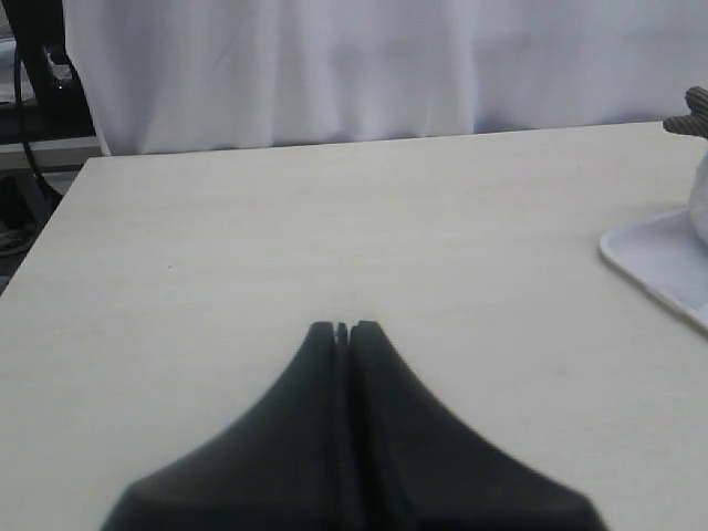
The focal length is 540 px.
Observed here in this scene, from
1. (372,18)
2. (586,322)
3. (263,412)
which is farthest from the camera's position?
(372,18)

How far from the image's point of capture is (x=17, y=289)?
0.457 m

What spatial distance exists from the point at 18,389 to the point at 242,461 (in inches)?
14.75

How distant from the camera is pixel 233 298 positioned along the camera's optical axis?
0.439m

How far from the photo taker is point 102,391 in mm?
362

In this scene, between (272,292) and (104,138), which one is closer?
(272,292)

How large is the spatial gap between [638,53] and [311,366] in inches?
29.06

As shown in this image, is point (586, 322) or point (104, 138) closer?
point (586, 322)

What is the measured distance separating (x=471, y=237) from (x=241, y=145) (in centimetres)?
33.8

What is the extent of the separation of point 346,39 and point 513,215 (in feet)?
0.945

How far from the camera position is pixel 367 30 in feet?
2.085

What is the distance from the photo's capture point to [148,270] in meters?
0.475

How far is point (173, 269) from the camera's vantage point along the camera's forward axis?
0.475 metres

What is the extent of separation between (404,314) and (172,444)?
0.183 meters

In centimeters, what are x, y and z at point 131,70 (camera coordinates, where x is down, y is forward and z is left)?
(-19.6, 63.0, 25.3)

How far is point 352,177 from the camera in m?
0.613

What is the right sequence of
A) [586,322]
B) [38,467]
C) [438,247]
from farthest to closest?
[438,247], [586,322], [38,467]

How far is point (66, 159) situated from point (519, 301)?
607 millimetres

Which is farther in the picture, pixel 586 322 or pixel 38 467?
pixel 586 322

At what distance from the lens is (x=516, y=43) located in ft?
2.173

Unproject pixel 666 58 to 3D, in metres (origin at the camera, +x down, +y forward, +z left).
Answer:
(-0.229, 0.690, -0.394)

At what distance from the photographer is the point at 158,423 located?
339 mm

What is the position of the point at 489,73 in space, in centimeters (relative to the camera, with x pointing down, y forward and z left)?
(-20.8, 68.0, -17.1)
